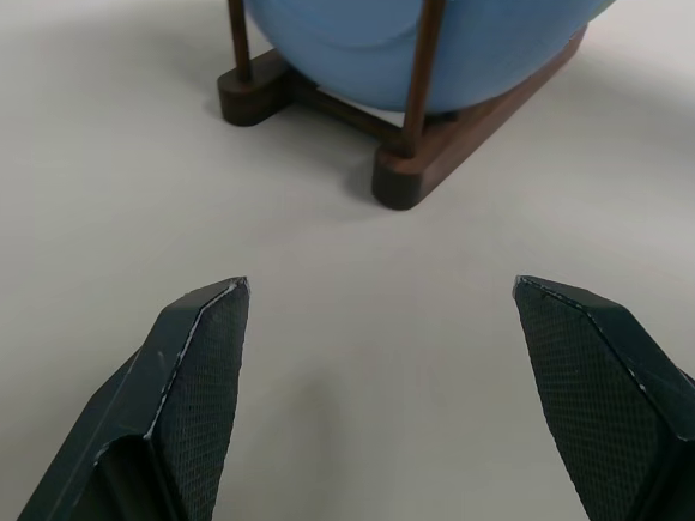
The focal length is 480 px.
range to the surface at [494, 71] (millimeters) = 172
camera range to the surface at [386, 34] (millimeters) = 171
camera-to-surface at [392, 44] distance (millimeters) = 173
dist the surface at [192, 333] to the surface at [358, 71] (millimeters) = 153
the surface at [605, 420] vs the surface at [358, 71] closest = surface at [605, 420]
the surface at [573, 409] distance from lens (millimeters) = 81
